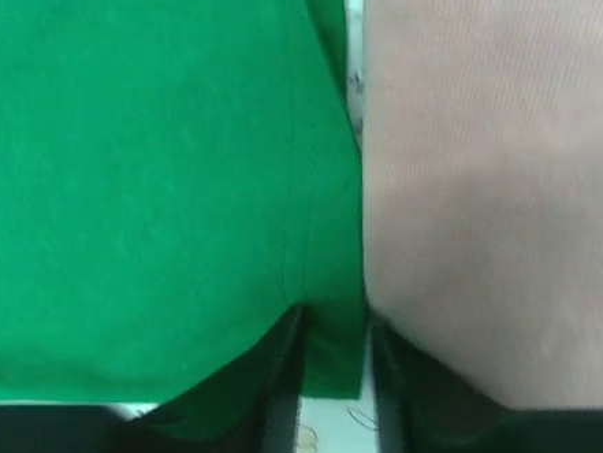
* **depth excess of the point at <127, 166> over the point at <404, 433>:** 85 millimeters
* **distance between the point at <270, 182> and the point at <404, 433>:** 90 millimeters
* **distance camera to the point at <270, 182>:** 142 millimeters
* **nearer item, the point at <36, 179> vs the point at <561, 351>:** the point at <561, 351>
* **sensor-to-point at <156, 182> distance:** 148 millimeters
* **viewer distance to the point at <141, 208>:** 151 millimeters
* **measured distance the point at <141, 208> to the point at <127, 166>:** 12 millimeters
* **Euclidean the point at <36, 179>–the point at <156, 182>:** 35 millimeters
